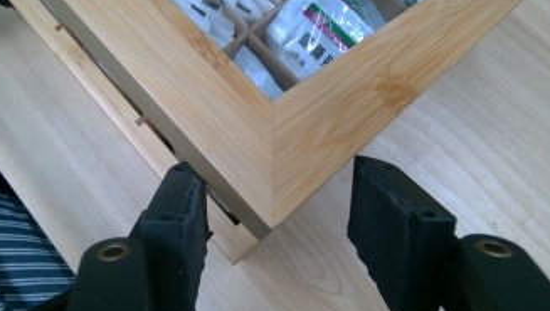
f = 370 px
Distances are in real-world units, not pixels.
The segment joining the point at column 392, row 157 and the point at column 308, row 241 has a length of 8 centimeters.
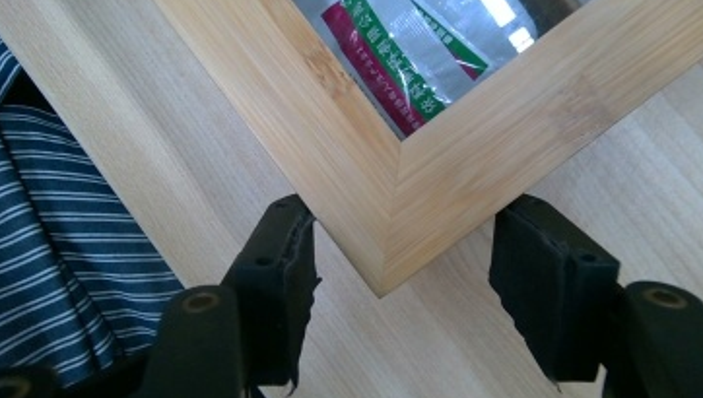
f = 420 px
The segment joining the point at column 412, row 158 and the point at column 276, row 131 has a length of 3 centimeters.
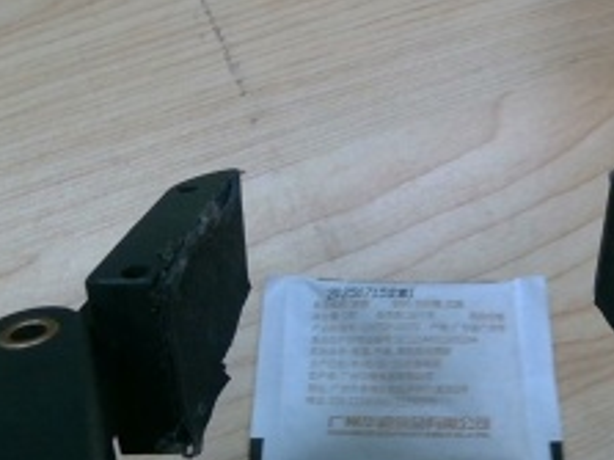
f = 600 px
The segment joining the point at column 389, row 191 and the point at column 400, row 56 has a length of 5 centimeters.
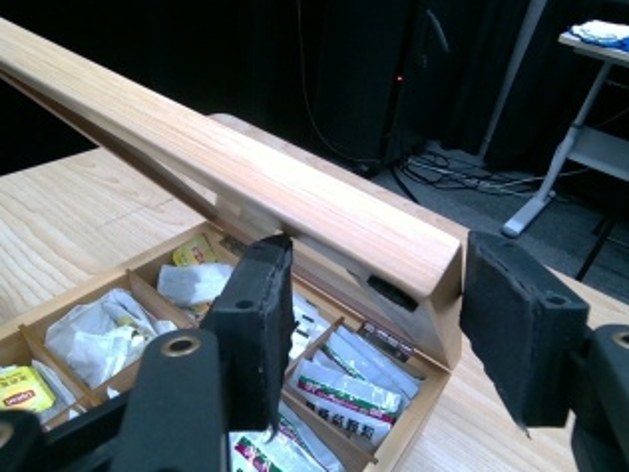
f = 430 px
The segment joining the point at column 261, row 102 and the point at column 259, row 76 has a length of 10 centimeters.
